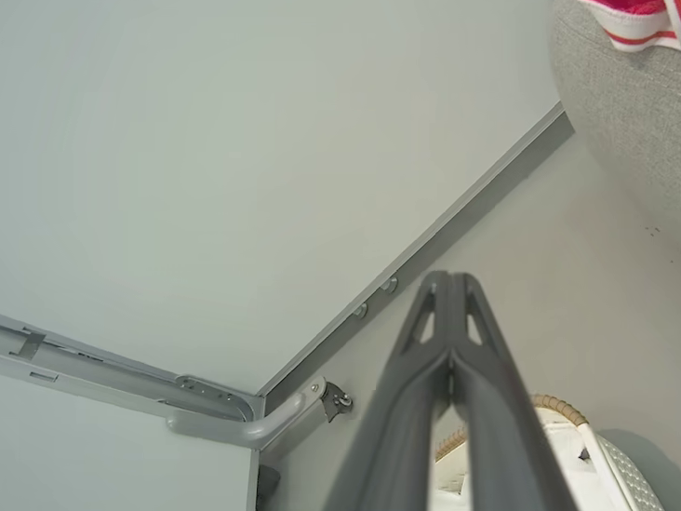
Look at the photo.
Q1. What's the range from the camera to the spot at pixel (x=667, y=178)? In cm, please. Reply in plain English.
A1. Seen from the camera, the spot at pixel (x=667, y=178) lies at a depth of 24.4 cm.

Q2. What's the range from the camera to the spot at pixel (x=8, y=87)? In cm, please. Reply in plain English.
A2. Seen from the camera, the spot at pixel (x=8, y=87) lies at a depth of 67.3 cm.

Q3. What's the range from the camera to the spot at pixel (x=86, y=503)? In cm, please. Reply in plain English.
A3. Seen from the camera, the spot at pixel (x=86, y=503) lies at a depth of 74.4 cm.

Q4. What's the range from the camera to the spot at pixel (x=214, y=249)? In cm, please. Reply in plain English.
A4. Seen from the camera, the spot at pixel (x=214, y=249) lies at a depth of 85.5 cm.

